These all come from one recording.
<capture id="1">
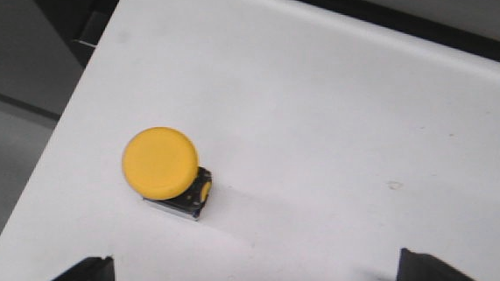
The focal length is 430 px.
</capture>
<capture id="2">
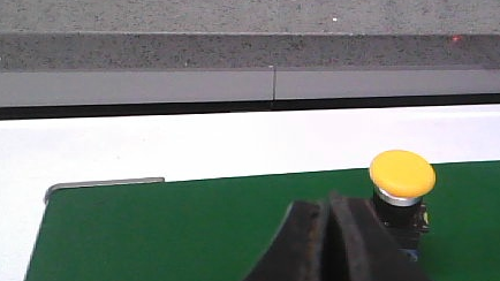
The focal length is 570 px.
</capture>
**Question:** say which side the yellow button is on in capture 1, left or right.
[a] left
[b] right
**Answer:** a

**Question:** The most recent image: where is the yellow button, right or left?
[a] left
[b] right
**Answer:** b

